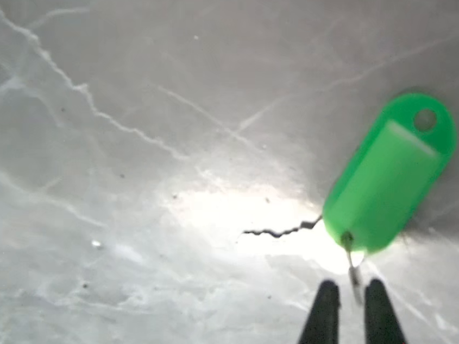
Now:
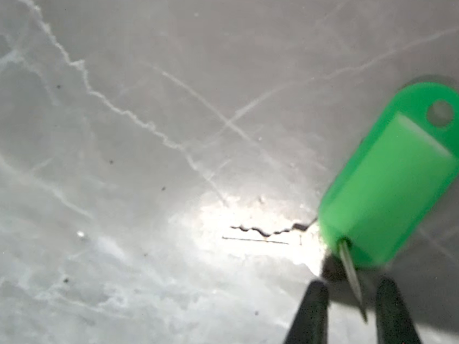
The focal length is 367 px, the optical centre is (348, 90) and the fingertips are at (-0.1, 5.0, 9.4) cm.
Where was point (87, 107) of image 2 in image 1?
[94, 127]
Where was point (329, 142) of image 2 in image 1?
[329, 146]
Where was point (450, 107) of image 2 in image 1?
[433, 113]
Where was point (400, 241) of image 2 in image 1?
[396, 229]
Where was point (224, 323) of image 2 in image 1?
[240, 308]
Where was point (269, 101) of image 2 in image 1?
[271, 112]
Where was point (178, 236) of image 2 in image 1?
[192, 237]
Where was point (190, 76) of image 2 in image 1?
[195, 94]
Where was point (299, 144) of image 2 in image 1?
[301, 149]
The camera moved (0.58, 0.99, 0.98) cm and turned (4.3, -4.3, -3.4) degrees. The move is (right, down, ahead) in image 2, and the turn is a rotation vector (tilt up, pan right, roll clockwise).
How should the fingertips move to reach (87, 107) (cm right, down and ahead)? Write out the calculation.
Match in image 1: (94, 127)
Lens distortion: small
Without the rotation = (94, 127) rotated by (-4.3, 4.3, 3.4) degrees = (128, 139)
Shift in x = 128 - 87 = 41 px
Pixels from centre = 128 - 348 = -220 px
Depth = (focal length · move right - pixels from centre · move ahead) / shift = (367 · 0.58 - (-220) · 0.98) / 41 = (212.86 - (-215.6)) / 41 = 428.46 / 41 = 10.5 cm
Right of the camera = (x - centre x) · depth / focal length = (87 - 348) · 10.5 / 367 = -7.5 cm
Down from the camera = (y - centre y) · depth / focal length = (107 - 90) · 10.5 / 367 = 0.5 cm
Offset = (right, down, depth) - fingertips = (-7.5, 0.5, 10.5) - (-0.1, 5.0, 9.4) = (-7.4, -4.5, 1.1) cm
Would the fingertips close on that exact spot? no
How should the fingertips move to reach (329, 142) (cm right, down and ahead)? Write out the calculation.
Match in image 1: (329, 146)
Lens distortion: small
Without the rotation = (329, 146) rotated by (-4.3, 4.3, 3.4) degrees = (352, 174)
Shift in y = 174 - 142 = 32 px
Pixels from centre = 174 - 90 = 84 px
Depth = (focal length · move down - pixels from centre · move ahead) / shift = (367 · 0.99 - 84 · 0.98) / 32 = (363.33 - 82.32) / 32 = 281.01 / 32 = 8.8 cm
Right of the camera = (x - centre x) · depth / focal length = (329 - 348) · 8.8 / 367 = -0.5 cm
Down from the camera = (y - centre y) · depth / focal length = (142 - 90) · 8.8 / 367 = 1.2 cm
Offset = (right, down, depth) - fingertips = (-0.5, 1.2, 8.8) - (-0.1, 5.0, 9.4) = (-0.4, -3.8, -0.6) cm
Would the fingertips close on that exact spot? no
